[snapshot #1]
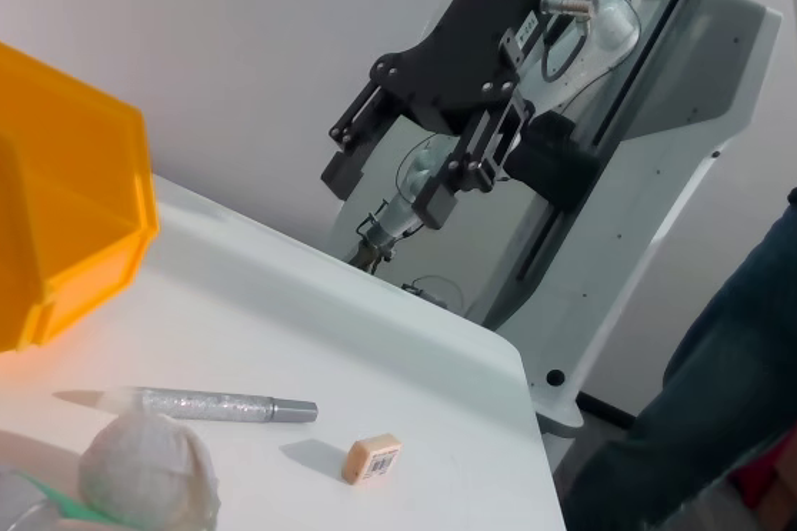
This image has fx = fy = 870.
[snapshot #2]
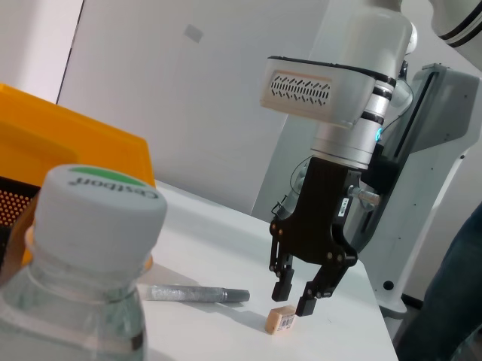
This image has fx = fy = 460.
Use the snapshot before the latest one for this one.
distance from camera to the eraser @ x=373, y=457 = 0.46 m
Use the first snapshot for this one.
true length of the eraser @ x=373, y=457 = 0.04 m
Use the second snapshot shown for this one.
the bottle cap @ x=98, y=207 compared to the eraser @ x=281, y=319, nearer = The bottle cap
